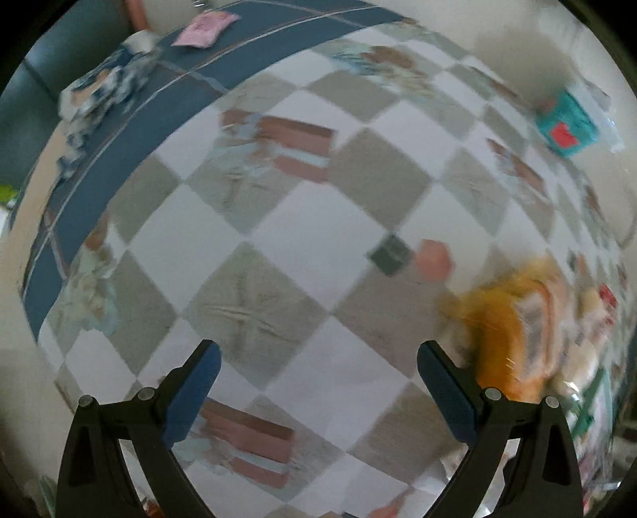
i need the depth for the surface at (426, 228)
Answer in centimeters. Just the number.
15.0
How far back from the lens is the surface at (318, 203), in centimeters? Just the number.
14.7
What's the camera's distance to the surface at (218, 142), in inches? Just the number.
5.9
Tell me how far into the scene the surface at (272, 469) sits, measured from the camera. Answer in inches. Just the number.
4.6
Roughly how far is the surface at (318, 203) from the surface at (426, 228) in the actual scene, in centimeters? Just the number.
7.4
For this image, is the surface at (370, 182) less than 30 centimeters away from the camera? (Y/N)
Y
